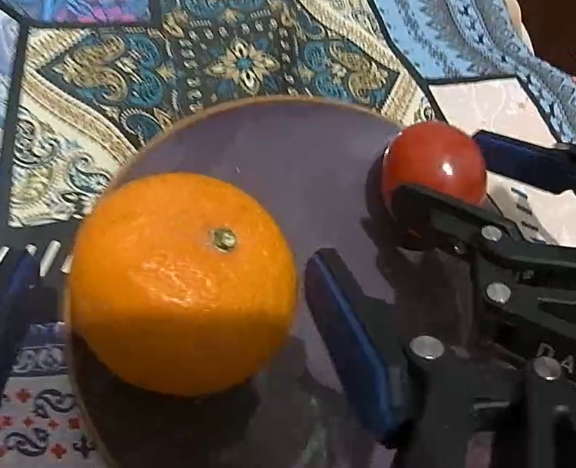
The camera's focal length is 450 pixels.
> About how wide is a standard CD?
About 12 centimetres
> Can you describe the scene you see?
I see a dark plate holding an orange fruit and a smaller, shiny red item that looks like a tomato. The plate rests on an ornately patterned surface. Black gripper parts reach in from the right side.
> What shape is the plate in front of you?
The plate is round.
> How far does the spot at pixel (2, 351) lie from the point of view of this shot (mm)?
77 mm
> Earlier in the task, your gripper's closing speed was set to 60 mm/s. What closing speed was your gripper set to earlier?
My gripper's closing speed was set to 60 mm/s.
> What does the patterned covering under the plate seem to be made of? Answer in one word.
Fabric
